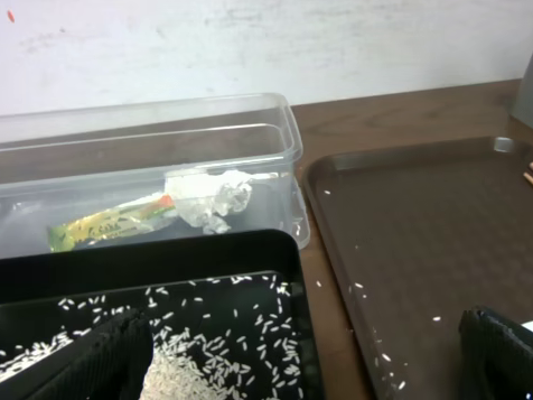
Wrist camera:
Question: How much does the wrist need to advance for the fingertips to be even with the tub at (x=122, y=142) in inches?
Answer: 11.7

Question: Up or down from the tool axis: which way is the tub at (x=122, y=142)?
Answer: down

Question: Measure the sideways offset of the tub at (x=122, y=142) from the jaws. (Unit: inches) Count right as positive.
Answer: -7.5

